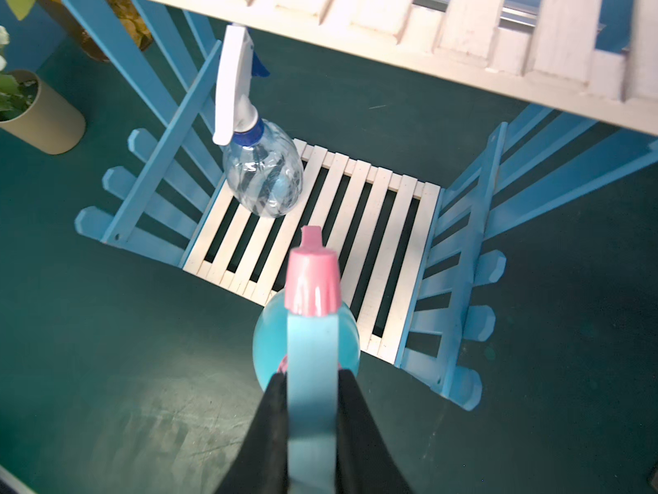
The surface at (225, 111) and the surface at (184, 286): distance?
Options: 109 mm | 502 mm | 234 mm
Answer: 234 mm
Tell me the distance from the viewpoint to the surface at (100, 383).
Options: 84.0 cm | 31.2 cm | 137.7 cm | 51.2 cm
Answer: 31.2 cm
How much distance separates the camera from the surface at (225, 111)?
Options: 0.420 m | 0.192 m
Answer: 0.192 m
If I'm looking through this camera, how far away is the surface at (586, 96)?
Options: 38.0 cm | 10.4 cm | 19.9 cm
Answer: 10.4 cm
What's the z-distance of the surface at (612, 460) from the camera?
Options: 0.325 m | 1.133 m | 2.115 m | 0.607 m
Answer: 0.325 m
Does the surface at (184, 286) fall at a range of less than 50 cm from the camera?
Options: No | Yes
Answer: Yes
